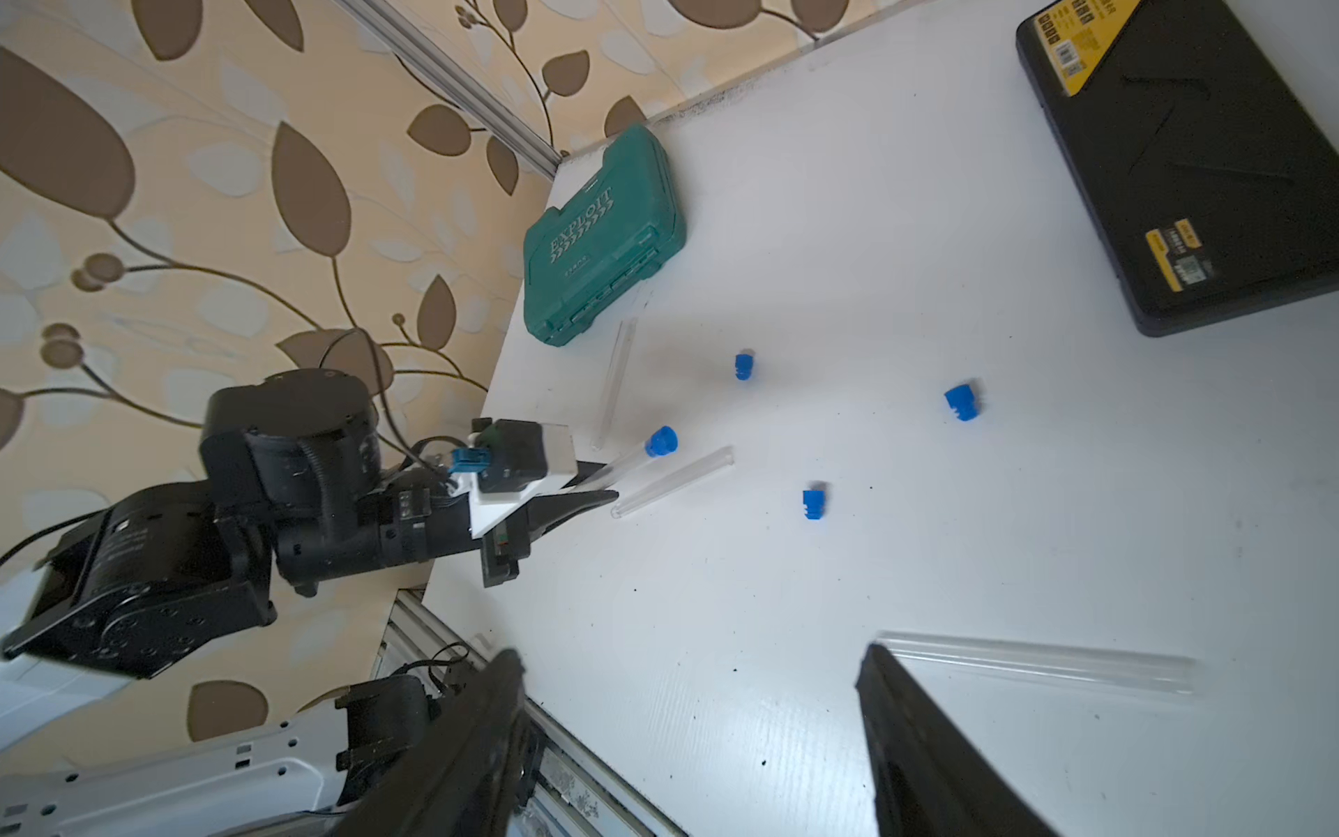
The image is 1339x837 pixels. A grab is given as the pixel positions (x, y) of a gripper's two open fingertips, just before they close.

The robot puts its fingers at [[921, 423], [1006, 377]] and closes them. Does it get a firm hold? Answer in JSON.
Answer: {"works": true}

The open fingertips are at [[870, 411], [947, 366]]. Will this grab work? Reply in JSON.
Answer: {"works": false, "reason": "misses"}

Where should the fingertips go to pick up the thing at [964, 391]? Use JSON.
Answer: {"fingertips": [[935, 416], [994, 393]]}

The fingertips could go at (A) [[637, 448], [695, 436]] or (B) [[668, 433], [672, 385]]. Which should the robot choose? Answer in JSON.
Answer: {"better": "A", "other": "finger_hits_object"}

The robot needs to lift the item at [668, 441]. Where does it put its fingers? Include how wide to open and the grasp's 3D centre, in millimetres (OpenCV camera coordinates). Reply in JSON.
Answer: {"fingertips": [[657, 469], [677, 418]], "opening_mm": 52, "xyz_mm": [-12, 32, 474]}

